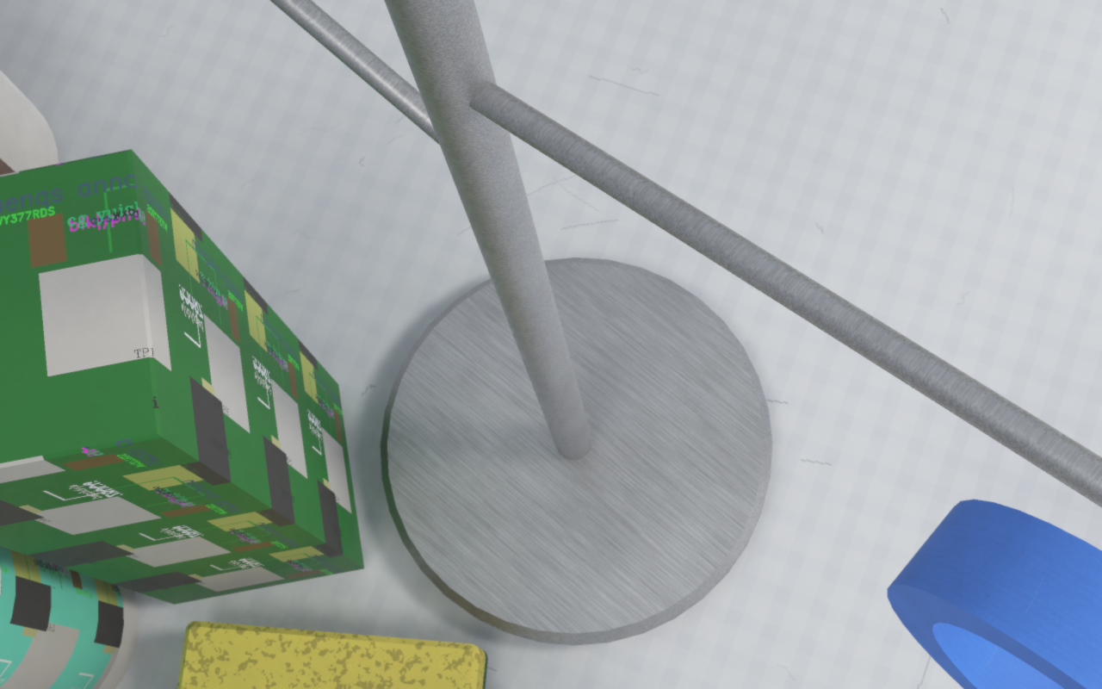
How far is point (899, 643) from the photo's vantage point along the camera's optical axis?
1.677 ft

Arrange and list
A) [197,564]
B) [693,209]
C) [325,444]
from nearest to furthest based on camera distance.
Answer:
[693,209]
[197,564]
[325,444]

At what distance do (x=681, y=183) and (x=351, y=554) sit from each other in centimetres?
17.8

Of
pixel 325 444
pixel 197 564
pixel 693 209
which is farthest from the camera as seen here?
pixel 325 444

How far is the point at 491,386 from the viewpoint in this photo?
0.532 meters

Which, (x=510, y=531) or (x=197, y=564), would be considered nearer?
(x=197, y=564)

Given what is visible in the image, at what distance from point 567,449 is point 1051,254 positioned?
0.611ft

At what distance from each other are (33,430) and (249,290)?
116 millimetres

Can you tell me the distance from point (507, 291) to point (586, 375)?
191 millimetres

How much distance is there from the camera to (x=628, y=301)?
1.758 feet

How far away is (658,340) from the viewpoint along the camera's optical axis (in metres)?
0.531

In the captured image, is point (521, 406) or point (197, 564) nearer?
point (197, 564)

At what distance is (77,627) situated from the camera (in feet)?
1.574

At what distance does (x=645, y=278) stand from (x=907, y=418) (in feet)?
0.335

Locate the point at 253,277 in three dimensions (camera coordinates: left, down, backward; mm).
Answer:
(109, -24, -564)

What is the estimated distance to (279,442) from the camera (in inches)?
17.17

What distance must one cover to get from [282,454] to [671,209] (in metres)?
0.238

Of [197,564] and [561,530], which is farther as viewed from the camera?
[561,530]

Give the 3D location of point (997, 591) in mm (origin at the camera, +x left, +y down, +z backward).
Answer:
(-88, 49, -304)

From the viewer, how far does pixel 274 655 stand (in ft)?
1.645

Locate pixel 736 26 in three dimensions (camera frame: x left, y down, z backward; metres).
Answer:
(-0.069, -0.118, -0.576)

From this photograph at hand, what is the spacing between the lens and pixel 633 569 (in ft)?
1.676

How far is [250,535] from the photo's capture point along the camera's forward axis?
1.447 ft
